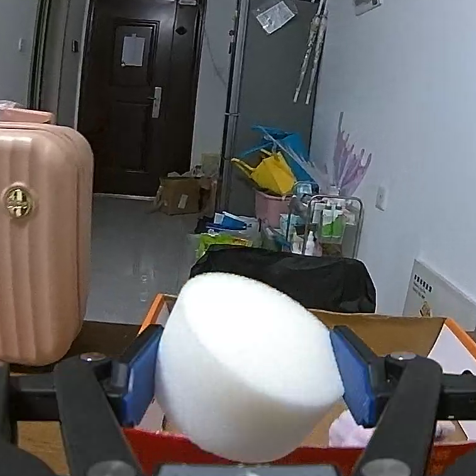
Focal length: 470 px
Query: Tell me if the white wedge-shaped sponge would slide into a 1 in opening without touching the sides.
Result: No
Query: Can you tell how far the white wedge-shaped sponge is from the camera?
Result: About 4.5 in
